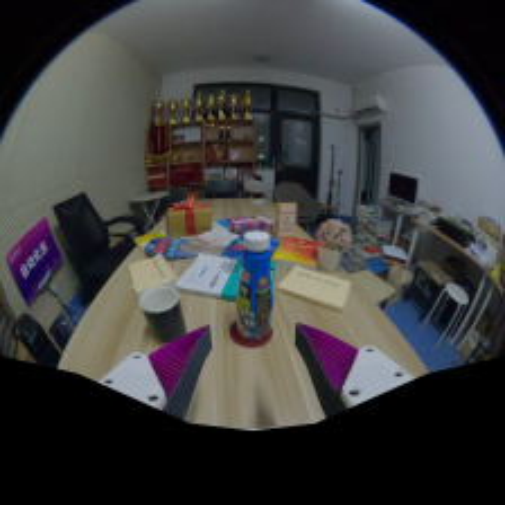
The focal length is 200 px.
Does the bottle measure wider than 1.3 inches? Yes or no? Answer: Yes
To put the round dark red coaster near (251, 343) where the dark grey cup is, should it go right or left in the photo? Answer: left
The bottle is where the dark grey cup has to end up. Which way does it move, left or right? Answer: right
